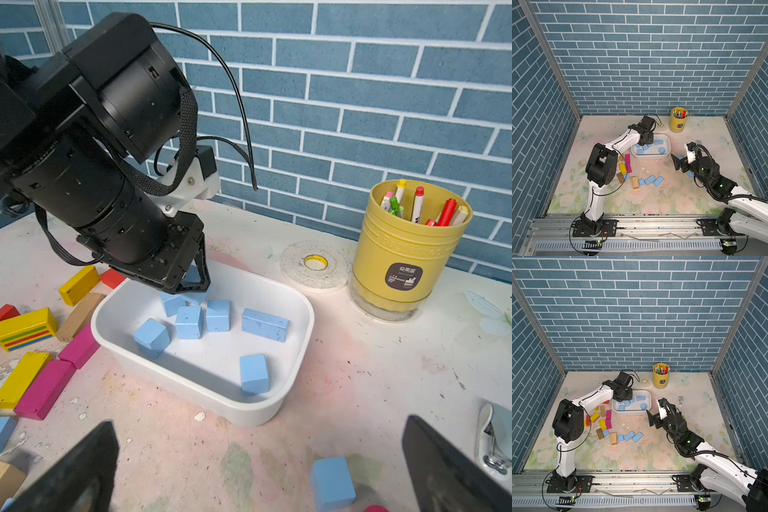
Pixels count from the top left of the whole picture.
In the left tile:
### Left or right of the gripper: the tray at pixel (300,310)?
The answer is right.

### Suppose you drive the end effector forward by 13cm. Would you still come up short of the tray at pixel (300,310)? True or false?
True.

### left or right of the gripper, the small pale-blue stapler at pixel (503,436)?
From what I can see, right.

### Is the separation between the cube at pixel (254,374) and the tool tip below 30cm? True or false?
True.

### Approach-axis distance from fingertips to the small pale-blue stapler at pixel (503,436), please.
About 11.4cm along the axis.

